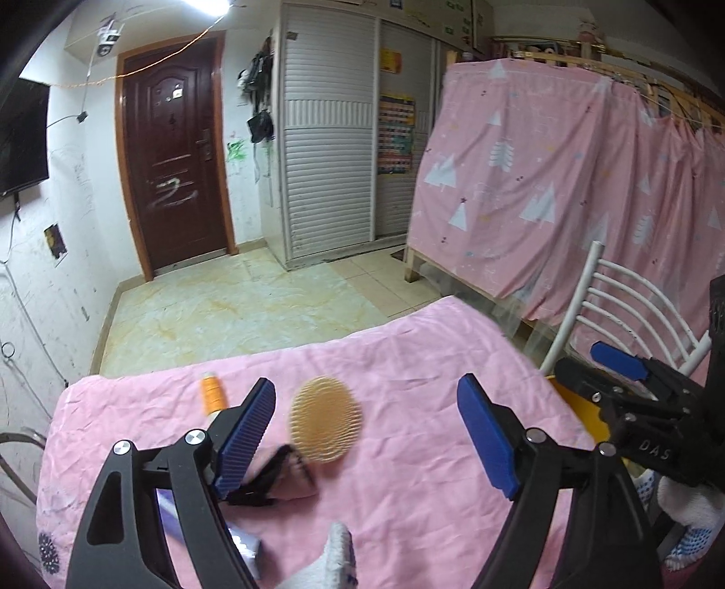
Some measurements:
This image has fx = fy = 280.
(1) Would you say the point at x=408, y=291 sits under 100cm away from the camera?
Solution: no
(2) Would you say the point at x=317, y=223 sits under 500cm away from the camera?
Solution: yes
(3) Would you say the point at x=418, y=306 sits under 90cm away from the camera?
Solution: no
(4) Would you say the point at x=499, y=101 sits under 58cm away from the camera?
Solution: no
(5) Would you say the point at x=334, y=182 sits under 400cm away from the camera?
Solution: yes
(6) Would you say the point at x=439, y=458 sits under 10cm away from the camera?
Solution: no
